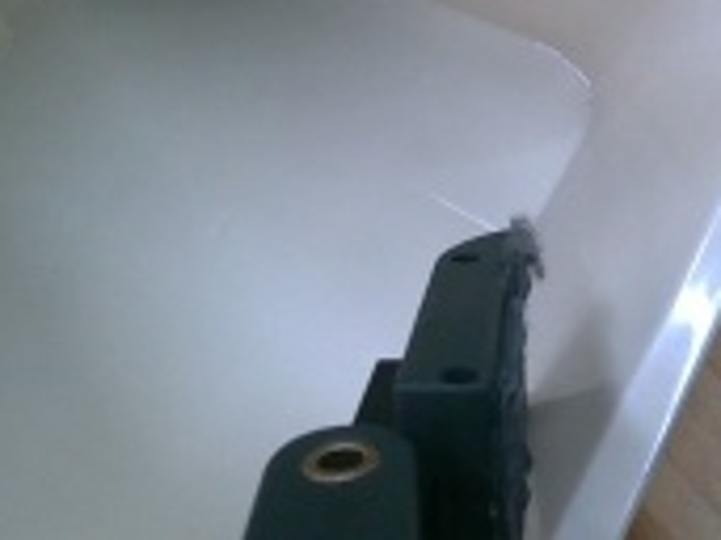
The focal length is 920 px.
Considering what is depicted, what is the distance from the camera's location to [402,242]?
168mm

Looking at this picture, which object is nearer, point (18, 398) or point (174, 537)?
point (174, 537)

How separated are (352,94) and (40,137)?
62 millimetres

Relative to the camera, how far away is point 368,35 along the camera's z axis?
0.617ft

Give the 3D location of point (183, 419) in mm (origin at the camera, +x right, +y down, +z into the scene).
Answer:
(-28, 25, 162)

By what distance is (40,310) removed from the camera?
0.181m

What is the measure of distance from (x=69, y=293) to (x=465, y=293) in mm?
112

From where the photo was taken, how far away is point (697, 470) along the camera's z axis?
0.450 ft

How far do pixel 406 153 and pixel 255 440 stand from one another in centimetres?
5.8

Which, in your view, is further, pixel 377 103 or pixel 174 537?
pixel 377 103

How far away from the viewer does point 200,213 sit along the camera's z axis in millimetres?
181

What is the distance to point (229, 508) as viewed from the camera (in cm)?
15.1

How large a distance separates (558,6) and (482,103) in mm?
23

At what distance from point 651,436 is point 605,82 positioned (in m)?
0.101

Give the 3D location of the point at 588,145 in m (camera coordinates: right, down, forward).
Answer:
(0.041, -0.023, 0.161)

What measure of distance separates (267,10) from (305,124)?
0.098 ft

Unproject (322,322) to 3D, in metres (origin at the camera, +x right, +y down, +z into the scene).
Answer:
(-0.006, 0.009, 0.166)

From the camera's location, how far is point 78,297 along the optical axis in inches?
7.09

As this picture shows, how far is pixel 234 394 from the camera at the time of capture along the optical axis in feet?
0.532

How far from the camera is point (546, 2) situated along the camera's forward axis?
16.9 centimetres
